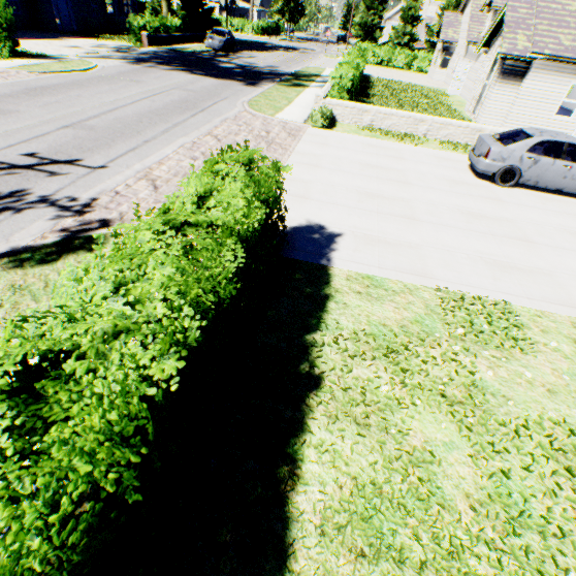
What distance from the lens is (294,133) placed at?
1316 centimetres

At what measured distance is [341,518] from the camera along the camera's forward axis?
3.03m

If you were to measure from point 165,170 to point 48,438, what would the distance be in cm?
836

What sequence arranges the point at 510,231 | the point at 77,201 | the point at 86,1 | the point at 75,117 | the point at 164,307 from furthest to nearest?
1. the point at 86,1
2. the point at 75,117
3. the point at 510,231
4. the point at 77,201
5. the point at 164,307

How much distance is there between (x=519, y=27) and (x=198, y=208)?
22.0 m

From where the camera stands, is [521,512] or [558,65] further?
[558,65]

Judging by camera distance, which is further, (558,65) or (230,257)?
(558,65)

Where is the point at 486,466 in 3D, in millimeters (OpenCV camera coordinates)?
(2215, 1986, 3592)

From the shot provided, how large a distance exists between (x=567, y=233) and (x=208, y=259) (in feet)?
32.8

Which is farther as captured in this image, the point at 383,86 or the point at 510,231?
the point at 383,86

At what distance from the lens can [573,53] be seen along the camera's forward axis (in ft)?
53.8

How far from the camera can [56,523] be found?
1556 millimetres

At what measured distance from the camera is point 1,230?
19.5ft

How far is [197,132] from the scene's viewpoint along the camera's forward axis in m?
11.8

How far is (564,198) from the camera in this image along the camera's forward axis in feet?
35.8

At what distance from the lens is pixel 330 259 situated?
647 centimetres

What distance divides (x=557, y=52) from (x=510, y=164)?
1126cm

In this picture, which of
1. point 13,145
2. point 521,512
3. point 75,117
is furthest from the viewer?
point 75,117

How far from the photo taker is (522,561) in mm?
2891

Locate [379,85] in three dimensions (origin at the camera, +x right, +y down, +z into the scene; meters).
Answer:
(7.29, -16.12, 27.00)

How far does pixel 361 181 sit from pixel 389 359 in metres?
6.83

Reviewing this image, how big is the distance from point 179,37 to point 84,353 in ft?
129

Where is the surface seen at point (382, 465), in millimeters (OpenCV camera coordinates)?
(1008, 1890, 3442)
